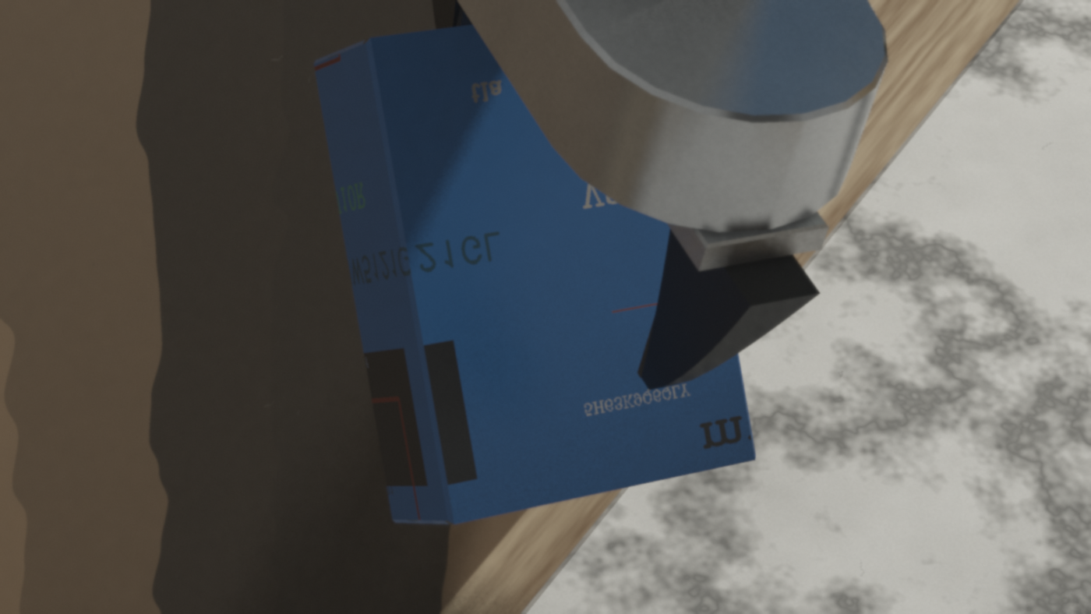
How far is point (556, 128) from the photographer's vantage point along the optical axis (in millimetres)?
447

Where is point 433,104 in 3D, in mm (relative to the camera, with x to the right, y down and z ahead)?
(-21, -38, 503)

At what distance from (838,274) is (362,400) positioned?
763mm

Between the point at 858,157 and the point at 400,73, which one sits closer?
the point at 400,73

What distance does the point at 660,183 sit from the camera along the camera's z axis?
0.436 meters

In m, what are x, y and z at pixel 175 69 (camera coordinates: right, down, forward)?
(-0.166, -0.107, 1.216)

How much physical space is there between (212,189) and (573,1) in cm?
88.0

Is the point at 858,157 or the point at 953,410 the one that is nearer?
the point at 953,410

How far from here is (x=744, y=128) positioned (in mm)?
427

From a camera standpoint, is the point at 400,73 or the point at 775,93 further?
the point at 400,73

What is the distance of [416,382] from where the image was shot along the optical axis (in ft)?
1.649

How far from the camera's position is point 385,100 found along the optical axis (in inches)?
19.63

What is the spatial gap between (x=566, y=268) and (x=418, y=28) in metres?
0.931

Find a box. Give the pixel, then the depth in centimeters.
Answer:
(500, 295), 50.6 centimeters

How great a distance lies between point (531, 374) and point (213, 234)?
2.740 feet

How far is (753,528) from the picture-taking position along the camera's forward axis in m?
0.794

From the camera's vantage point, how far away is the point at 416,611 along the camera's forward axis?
6.142ft

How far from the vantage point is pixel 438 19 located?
543mm
